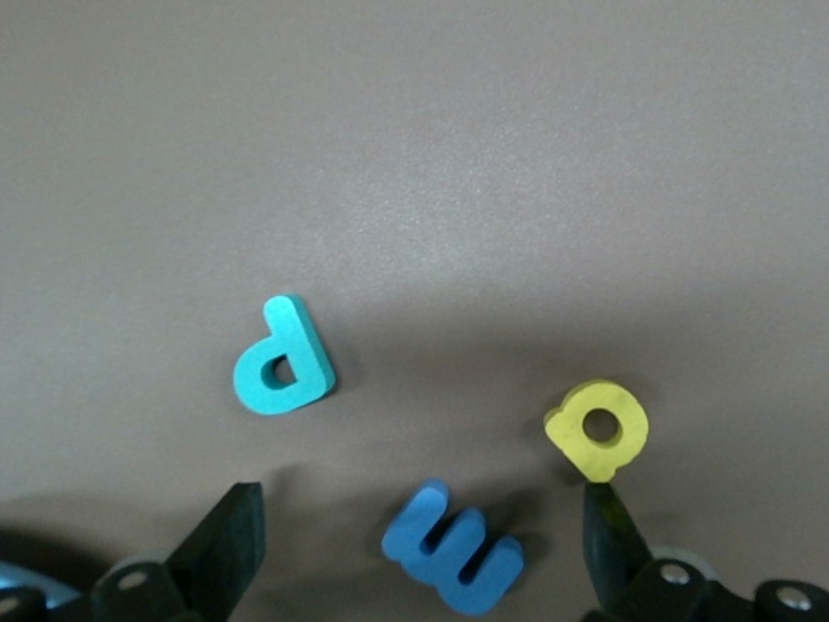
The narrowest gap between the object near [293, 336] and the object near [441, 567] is 1.5 in.
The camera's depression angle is 83°.
